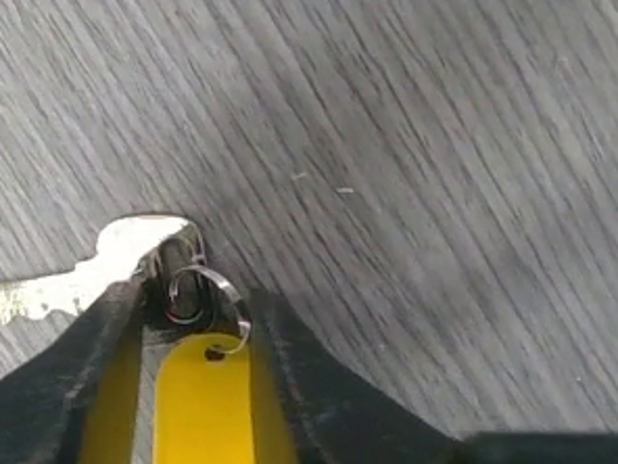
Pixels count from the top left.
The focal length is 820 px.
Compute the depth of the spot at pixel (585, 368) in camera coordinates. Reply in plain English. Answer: The range from the camera to the spot at pixel (585, 368) is 15.2cm.
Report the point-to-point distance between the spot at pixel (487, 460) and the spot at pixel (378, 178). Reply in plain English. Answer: Measured point to point, the spot at pixel (487, 460) and the spot at pixel (378, 178) are 11.0cm apart.
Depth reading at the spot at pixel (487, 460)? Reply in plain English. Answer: The spot at pixel (487, 460) has a depth from the camera of 3.7cm.
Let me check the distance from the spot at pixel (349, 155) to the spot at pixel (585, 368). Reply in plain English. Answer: Measured point to point, the spot at pixel (349, 155) and the spot at pixel (585, 368) are 5.7cm apart.
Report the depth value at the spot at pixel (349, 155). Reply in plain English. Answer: The camera sees the spot at pixel (349, 155) at a depth of 14.5cm.
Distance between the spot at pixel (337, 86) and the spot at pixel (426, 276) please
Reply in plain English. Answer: The vector from the spot at pixel (337, 86) to the spot at pixel (426, 276) has a length of 3.7cm.
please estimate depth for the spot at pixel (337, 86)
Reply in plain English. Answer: The camera sees the spot at pixel (337, 86) at a depth of 14.2cm.
